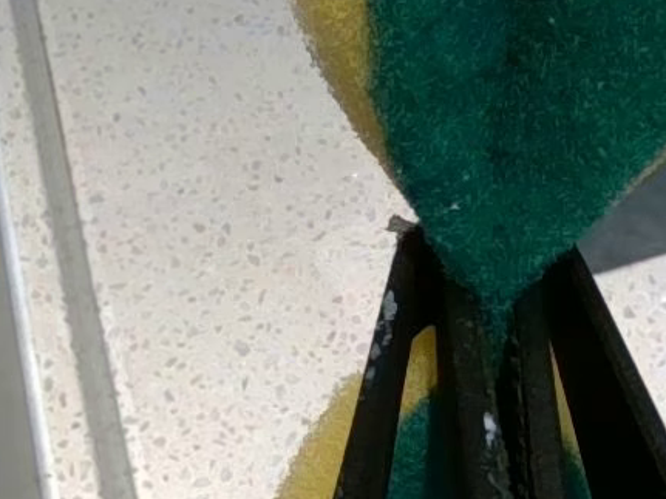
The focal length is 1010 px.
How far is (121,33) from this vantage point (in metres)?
0.420

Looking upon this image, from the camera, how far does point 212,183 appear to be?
0.378 m

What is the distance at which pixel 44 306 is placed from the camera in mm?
310

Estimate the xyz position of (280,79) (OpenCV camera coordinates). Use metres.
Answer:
(-0.020, -0.067, 0.400)

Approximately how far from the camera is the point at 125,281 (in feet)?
1.188

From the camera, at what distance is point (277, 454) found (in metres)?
0.324

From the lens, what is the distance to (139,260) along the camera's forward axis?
0.366 metres

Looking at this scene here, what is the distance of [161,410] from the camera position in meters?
0.336

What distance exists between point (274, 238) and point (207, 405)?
2.60 inches

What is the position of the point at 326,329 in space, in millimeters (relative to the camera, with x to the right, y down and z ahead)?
(-2, 27, 344)

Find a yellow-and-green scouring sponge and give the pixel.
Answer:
[540, 47]

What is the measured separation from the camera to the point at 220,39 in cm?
41.3

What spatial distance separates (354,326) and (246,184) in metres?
0.072

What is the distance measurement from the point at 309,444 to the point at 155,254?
93 millimetres

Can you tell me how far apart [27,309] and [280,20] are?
170mm
